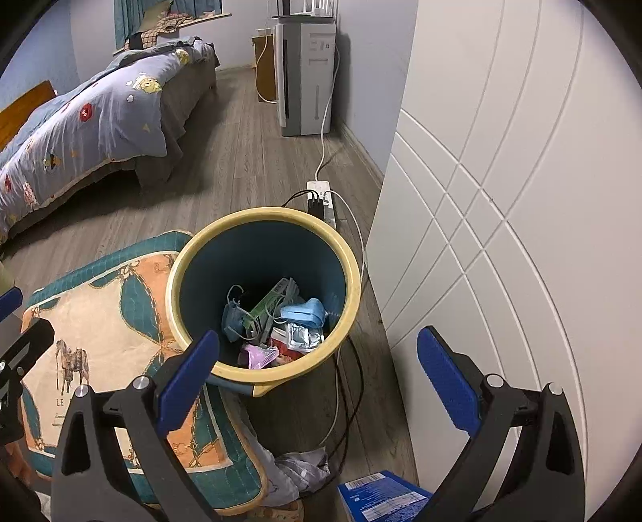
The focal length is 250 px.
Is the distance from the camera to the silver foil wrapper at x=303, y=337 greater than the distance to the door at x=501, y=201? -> yes
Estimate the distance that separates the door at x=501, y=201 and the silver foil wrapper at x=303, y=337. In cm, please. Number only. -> 36.2
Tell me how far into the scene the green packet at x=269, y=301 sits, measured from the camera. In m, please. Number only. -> 0.450
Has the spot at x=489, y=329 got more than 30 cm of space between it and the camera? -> no
